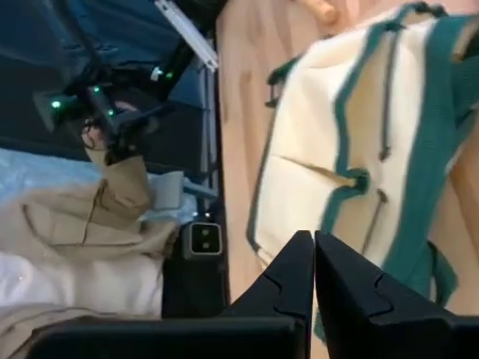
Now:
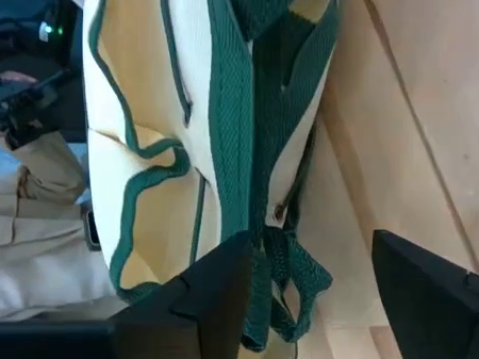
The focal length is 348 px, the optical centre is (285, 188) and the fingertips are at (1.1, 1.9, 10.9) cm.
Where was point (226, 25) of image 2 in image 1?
[439, 104]
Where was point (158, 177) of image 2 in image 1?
[352, 192]
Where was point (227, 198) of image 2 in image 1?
[407, 209]
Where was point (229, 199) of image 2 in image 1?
[408, 210]
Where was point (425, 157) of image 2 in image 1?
out of view
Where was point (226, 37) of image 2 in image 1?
[435, 113]
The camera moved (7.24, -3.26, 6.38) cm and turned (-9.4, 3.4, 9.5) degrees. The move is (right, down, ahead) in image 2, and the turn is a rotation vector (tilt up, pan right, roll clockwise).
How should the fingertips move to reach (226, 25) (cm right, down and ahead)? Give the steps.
In image 1: (439, 104)
Lens distortion: small
Without the rotation = (439, 104) rotated by (9.4, -3.4, -9.5) degrees = (402, 19)
Shift in x = 402 − 226 = 176 px
Pixels from centre = 402 − 285 = 117 px
Depth = (focal length × move right − pixels from centre × move ahead) / shift = (348 × 7.24 − 117 × 6.38) / 176 = (2519.52 − 746.46) / 176 = 1773.06 / 176 = 10.1 cm
Right of the camera = (x − centre x) × depth / focal length = (226 − 285) × 10.1 / 348 = -1.7 cm
Down from the camera = (y − centre y) × depth / focal length = (25 − 188) × 10.1 / 348 = -4.7 cm
Offset = (right, down, depth) − fingertips = (-1.7, -4.7, 10.1) − (1.1, 1.9, 10.9) = (-2.8, -6.6, -0.8) cm
Between the fingers? no
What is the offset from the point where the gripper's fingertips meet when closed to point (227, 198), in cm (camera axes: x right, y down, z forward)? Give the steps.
In image 1: (407, 209)
Lens distortion: small
Without the rotation = (407, 209) rotated by (9.4, -3.4, -9.5) degrees = (382, 134)
Shift in x = 382 − 227 = 155 px
Pixels from centre = 382 − 285 = 97 px
Depth = (focal length × move right − pixels from centre × move ahead) / shift = (348 × 7.24 − 97 × 6.38) / 155 = (2519.52 − 618.86) / 155 = 1900.66 / 155 = 12.3 cm
Right of the camera = (x − centre x) × depth / focal length = (227 − 285) × 12.3 / 348 = -2.1 cm
Down from the camera = (y − centre y) × depth / focal length = (198 − 188) × 12.3 / 348 = 0.4 cm
Offset = (right, down, depth) − fingertips = (-2.1, 0.4, 12.3) − (1.1, 1.9, 10.9) = (-3.2, -1.5, 1.4) cm
Between the fingers? no
